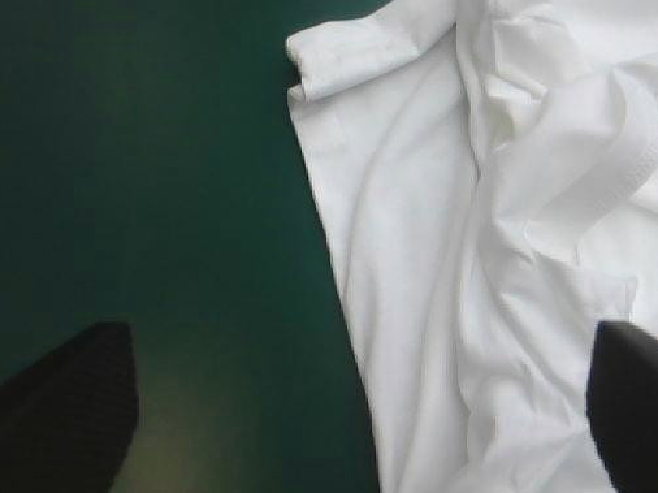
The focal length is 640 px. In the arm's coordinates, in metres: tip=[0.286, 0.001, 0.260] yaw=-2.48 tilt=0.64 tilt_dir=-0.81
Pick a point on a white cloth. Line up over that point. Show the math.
White cloth: pixel (523, 134)
Going straight down, the gripper lands at: (398, 372)
Gap right in the image ≈ 0.061 m
Gap up in the image ≈ 0.100 m
Image right, in the arm's axes = (cos(yaw), sin(yaw)) = (cos(-2.48), sin(-2.48)) = (-0.789, -0.614)
Image up, in the arm's axes = (-sin(yaw), cos(yaw)) = (0.614, -0.789)
Move = gap right × image right + gap up × image up = 0.061 × (-0.789, -0.614) + 0.100 × (0.614, -0.789) = (0.013, -0.116) m
Goal = tip + move = (0.286, 0.001) + (0.013, -0.116) = (0.299, -0.115) m
Length of the move = √(0.013² + (-0.116)²) = 0.117 m
Lined up already (within 0.02 m)? 0.117 ≥ 0.02, so no
